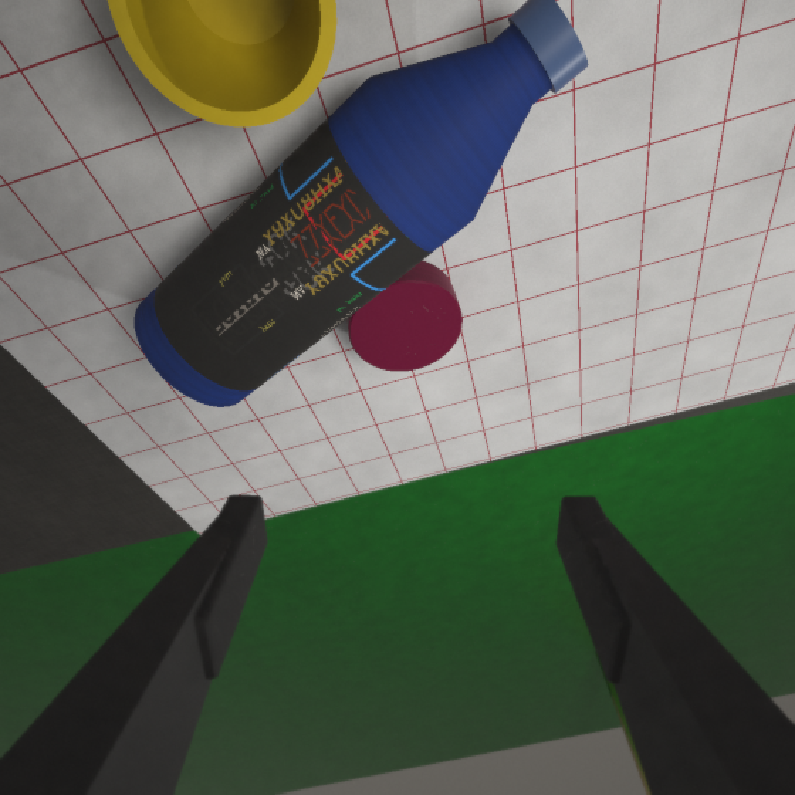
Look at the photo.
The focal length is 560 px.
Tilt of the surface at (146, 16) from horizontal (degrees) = 86
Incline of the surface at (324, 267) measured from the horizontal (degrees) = 8
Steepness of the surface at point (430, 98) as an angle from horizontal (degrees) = 54
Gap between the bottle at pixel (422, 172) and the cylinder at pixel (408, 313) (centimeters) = 1.1
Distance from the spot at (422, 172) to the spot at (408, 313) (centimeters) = 10.1
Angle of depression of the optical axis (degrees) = 44
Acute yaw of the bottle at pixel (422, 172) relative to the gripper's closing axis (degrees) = 38
